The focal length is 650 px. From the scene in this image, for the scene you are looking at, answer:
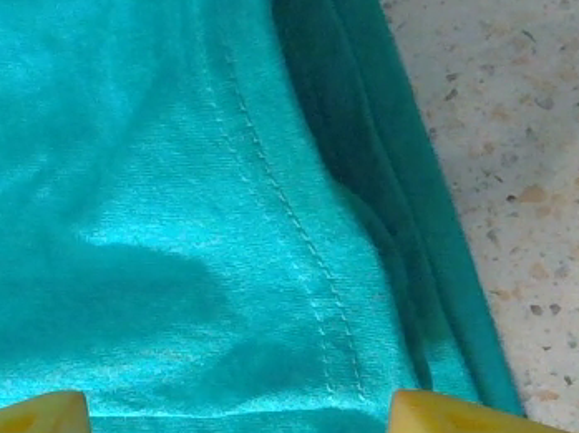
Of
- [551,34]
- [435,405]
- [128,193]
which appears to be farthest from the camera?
[128,193]

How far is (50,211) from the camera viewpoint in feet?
0.52

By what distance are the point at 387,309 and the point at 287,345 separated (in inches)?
1.00

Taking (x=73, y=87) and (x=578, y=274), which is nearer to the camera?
(x=578, y=274)

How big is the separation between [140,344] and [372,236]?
63 millimetres

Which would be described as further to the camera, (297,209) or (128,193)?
(128,193)

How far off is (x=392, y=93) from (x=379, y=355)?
0.162 ft

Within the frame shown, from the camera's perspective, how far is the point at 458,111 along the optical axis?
0.13 metres

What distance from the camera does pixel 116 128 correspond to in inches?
5.64

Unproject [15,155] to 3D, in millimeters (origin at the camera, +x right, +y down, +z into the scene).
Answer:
(-70, -16, 159)

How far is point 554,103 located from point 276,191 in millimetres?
53

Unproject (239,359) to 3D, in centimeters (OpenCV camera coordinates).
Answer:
(-1.1, 3.0, 14.0)

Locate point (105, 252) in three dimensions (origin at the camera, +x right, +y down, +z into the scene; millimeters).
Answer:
(-44, 9, 152)

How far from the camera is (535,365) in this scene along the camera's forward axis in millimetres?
131

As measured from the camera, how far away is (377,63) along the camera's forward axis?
0.414ft

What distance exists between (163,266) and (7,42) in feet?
0.22

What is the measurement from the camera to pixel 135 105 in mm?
139

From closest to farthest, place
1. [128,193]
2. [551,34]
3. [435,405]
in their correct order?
[435,405] < [551,34] < [128,193]

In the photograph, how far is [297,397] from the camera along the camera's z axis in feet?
0.43

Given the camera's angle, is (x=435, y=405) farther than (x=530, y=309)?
No

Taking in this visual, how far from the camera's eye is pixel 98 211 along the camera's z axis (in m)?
0.15

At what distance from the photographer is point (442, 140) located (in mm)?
128
